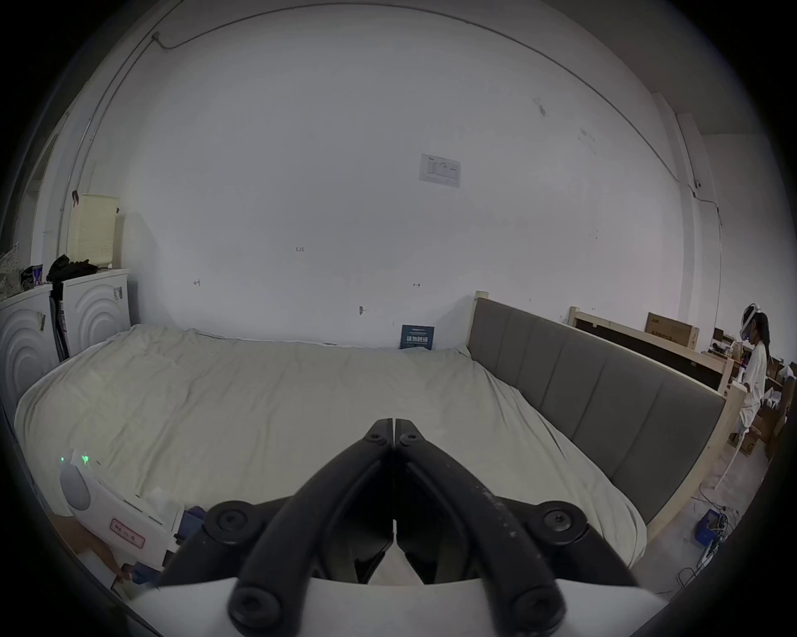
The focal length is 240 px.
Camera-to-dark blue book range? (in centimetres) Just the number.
127.2

